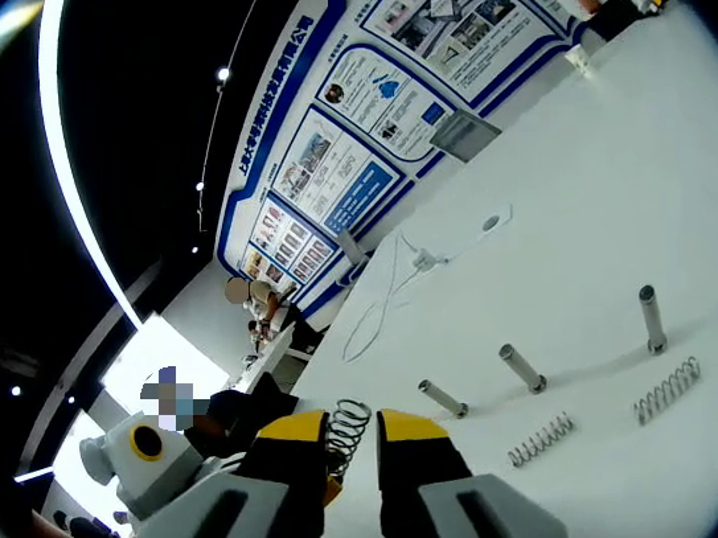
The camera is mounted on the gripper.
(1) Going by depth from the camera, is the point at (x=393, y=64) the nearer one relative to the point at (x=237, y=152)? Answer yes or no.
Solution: yes
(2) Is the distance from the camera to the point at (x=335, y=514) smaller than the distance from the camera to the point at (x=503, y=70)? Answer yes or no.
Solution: yes
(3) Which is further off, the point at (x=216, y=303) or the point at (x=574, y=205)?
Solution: the point at (x=216, y=303)
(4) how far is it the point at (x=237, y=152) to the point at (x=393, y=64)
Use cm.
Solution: approximately 206 cm
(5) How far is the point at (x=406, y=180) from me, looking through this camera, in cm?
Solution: approximately 235 cm
